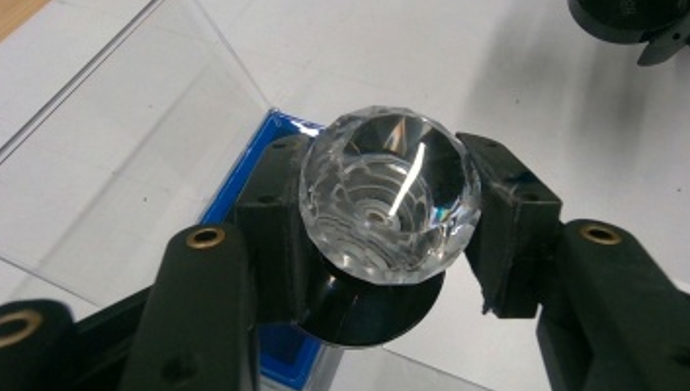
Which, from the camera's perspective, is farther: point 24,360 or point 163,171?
point 163,171

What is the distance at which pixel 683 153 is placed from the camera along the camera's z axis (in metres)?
0.243

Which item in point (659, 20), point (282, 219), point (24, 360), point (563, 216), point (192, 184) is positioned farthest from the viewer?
point (192, 184)

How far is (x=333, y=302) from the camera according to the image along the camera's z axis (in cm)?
10.7

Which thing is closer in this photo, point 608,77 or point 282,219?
point 282,219

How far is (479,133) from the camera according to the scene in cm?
25.6

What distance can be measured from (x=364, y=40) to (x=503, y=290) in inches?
10.17

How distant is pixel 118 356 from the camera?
0.068 metres

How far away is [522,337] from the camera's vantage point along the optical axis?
7.68 inches

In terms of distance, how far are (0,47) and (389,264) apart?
0.369 metres

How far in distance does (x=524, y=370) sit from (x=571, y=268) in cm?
14.2

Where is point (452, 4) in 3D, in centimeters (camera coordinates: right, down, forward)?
(8.3, -14.6, 32.1)

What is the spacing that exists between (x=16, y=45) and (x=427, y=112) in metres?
0.305

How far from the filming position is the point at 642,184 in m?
0.233

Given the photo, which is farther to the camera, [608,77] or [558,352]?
[608,77]

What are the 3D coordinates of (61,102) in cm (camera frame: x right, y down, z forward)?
(-10.7, -3.5, 16.2)

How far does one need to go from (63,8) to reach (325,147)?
0.351 metres

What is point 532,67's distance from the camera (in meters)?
0.283

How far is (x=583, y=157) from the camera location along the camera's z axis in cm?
24.4

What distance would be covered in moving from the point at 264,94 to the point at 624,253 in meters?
0.247

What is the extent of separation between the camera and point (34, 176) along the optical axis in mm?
159

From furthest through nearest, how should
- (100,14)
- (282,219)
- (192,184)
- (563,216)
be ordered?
1. (100,14)
2. (192,184)
3. (563,216)
4. (282,219)

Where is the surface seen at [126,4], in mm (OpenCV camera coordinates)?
(-173, -151, 338)
